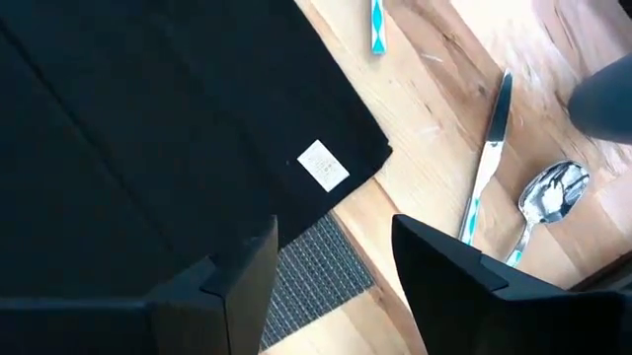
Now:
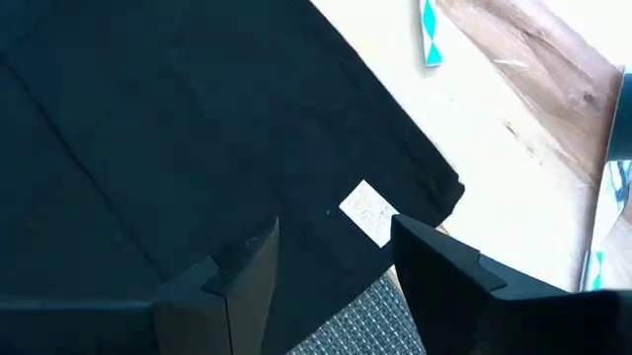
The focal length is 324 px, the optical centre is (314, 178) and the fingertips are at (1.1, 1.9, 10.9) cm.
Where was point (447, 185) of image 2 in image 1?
[379, 147]
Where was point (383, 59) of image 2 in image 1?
[340, 45]
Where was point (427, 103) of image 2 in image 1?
[370, 83]
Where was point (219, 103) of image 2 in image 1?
[202, 67]
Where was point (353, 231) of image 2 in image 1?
[306, 178]
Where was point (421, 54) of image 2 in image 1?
[369, 44]
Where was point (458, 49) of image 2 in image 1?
[397, 43]
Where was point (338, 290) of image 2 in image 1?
[293, 223]
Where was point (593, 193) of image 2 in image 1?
[477, 158]
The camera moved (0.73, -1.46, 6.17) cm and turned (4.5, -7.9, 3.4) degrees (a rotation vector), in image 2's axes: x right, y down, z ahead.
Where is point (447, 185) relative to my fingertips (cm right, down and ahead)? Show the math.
Match in image 1: (379, 147)
Lens distortion: small
With the camera's turn undone = (379, 147) rotated by (-4.5, 7.9, -3.4) degrees = (425, 167)
Disparity in x = 425 - 447 = -22 px
Pixels from centre = 425 - 314 = 111 px
Depth = (focal length * move right - pixels from centre * move ahead) / disparity = (324 * 0.73 - 111 * 6.17) / (-22) = (236.52 - 684.87) / (-22) = -448.35 / (-22) = 20.4 cm
Right of the camera = (x - centre x) * depth / focal length = (447 - 314) * 20.4 / 324 = 8.4 cm
Down from the camera = (y - centre y) * depth / focal length = (185 - 178) * 20.4 / 324 = 0.4 cm
From the fingertips = (right, down, depth) - fingertips = (8.4, 0.4, 20.4) - (1.1, 1.9, 10.9) = (7.3, -1.5, 9.5) cm
Between the fingers? no
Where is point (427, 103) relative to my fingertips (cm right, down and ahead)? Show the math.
Match in image 1: (370, 83)
Lens distortion: small
With the camera's turn undone = (370, 83) rotated by (-4.5, 7.9, -3.4) degrees = (411, 103)
Disparity in x = 411 - 427 = -16 px
Pixels from centre = 411 - 314 = 97 px
Depth = (focal length * move right - pixels from centre * move ahead) / disparity = (324 * 0.73 - 97 * 6.17) / (-16) = (236.52 - 598.49) / (-16) = -361.97 / (-16) = 22.6 cm
Right of the camera = (x - centre x) * depth / focal length = (427 - 314) * 22.6 / 324 = 7.9 cm
Down from the camera = (y - centre y) * depth / focal length = (103 - 178) * 22.6 / 324 = -5.2 cm
From the fingertips = (right, down, depth) - fingertips = (7.9, -5.2, 22.6) - (1.1, 1.9, 10.9) = (6.8, -7.1, 11.7) cm
Between the fingers? no
